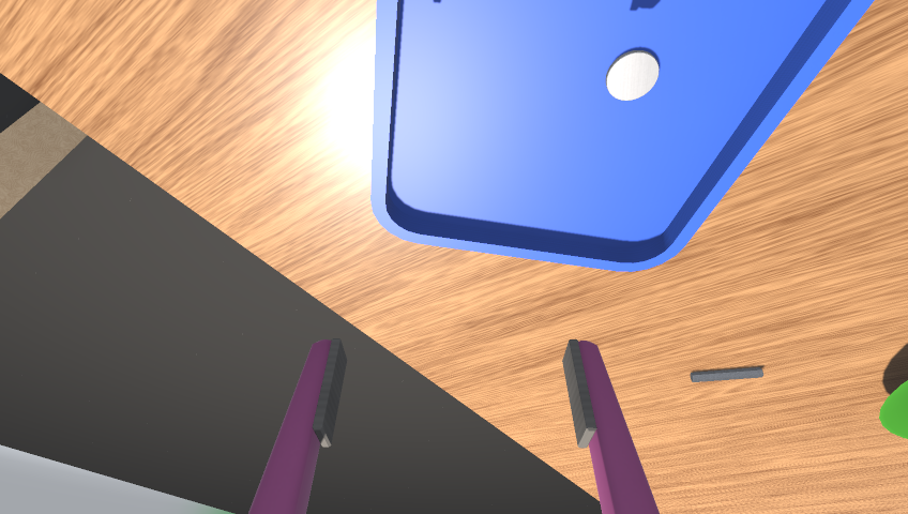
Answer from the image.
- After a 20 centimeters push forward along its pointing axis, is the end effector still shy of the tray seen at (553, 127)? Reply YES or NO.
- NO
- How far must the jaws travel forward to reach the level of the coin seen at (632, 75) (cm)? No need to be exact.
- 9 centimeters more.
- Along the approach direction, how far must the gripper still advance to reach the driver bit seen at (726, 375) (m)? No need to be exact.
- 0.10 meters or so.
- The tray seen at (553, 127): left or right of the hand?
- Right for the tray seen at (553, 127).
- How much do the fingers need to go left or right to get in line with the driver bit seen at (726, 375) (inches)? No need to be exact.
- 7 inches to the right, roughly.
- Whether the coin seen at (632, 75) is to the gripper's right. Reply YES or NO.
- YES
